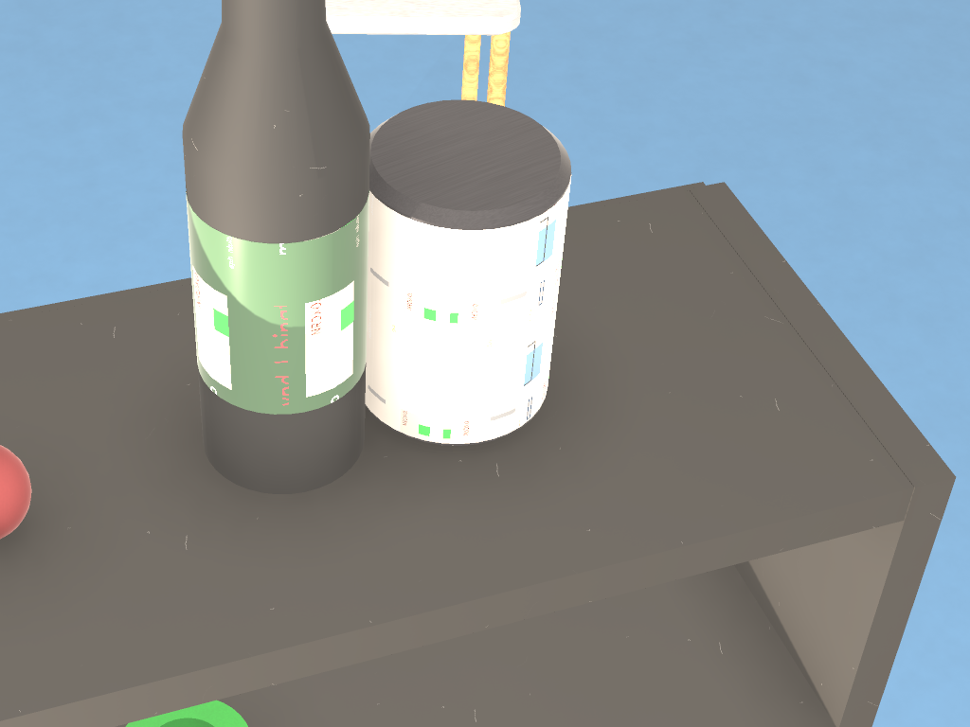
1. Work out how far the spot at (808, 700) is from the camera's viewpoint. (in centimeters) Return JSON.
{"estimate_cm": 77}
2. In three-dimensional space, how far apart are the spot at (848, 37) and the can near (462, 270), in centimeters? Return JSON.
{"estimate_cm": 306}
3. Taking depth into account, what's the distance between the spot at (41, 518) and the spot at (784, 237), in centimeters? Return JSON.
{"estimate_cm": 250}
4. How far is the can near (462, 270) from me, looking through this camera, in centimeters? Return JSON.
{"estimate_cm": 60}
